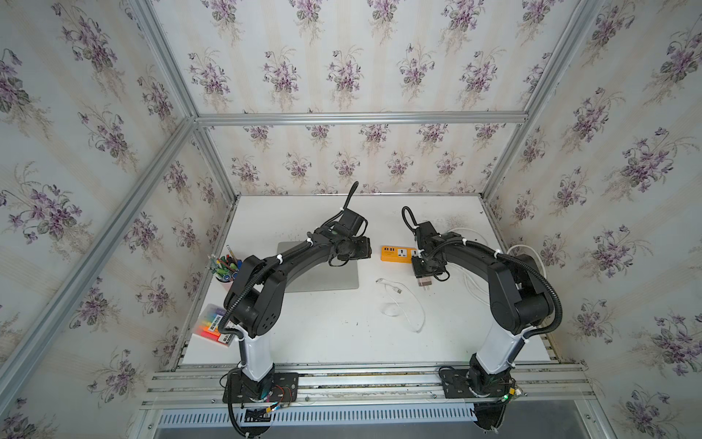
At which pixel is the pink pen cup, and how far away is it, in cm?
(225, 268), 86.8 cm
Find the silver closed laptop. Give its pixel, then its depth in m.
(345, 277), 0.957 m
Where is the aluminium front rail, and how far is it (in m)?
(320, 385), 0.754 m
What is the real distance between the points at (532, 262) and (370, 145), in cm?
74.5
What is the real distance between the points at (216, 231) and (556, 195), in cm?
127.5
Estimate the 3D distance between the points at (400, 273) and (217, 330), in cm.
66.8
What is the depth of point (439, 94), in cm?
93.9
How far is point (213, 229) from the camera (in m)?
1.100
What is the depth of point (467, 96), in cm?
94.3
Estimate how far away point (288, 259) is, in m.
0.543
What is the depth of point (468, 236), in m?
1.087
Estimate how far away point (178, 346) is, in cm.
85.0
